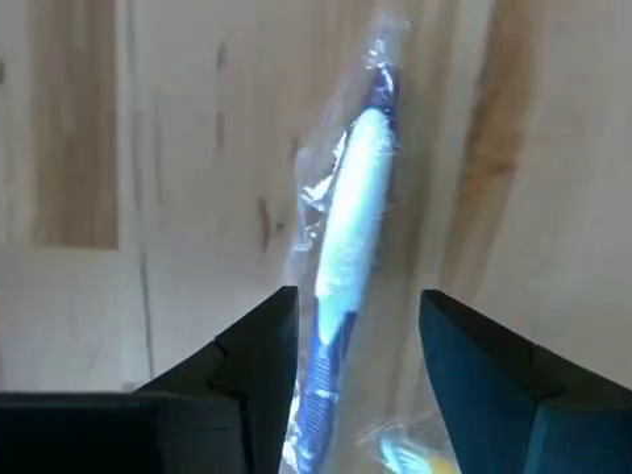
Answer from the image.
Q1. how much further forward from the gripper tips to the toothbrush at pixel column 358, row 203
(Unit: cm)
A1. roughly 0.8 cm

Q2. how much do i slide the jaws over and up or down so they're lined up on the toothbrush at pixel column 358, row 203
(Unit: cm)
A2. left: 0.1 cm, up: 2.7 cm

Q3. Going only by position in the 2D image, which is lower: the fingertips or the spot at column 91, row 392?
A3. the spot at column 91, row 392

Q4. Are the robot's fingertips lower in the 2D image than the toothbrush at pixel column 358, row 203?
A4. yes

